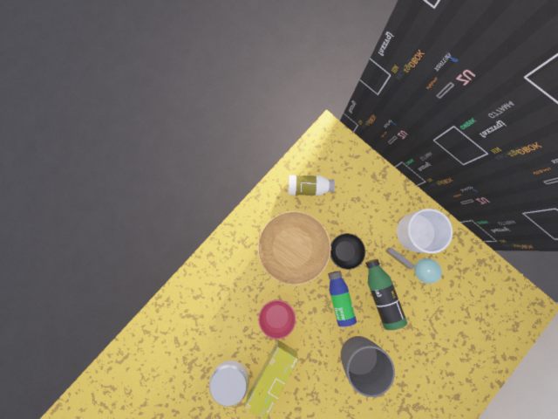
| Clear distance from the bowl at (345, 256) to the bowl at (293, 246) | 1.8 cm |
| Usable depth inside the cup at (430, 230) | 6.5 cm |
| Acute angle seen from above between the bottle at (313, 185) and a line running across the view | 1 deg |
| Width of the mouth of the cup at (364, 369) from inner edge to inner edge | 8.9 cm |
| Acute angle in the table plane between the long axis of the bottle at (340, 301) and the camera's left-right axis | 77 deg |
